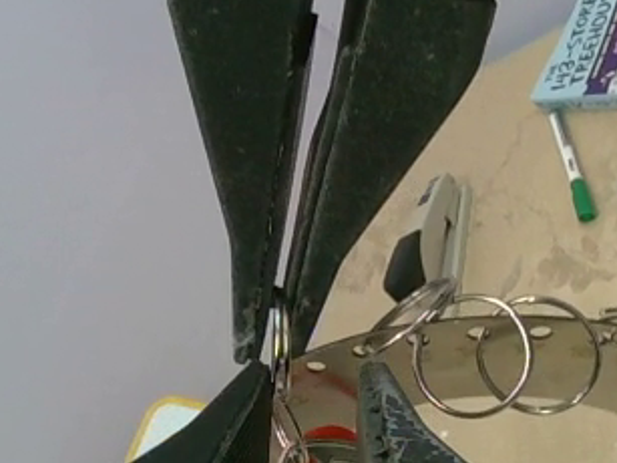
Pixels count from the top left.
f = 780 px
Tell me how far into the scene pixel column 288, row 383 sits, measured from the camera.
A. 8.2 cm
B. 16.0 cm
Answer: B
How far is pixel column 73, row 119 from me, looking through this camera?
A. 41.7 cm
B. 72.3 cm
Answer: B
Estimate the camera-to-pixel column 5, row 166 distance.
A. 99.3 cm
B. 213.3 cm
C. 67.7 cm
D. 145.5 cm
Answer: C
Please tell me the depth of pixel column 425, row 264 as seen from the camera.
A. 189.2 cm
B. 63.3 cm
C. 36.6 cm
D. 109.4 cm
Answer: B
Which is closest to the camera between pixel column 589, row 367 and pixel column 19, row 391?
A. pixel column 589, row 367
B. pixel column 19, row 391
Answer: A
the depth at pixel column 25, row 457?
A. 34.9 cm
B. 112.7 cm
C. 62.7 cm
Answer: C
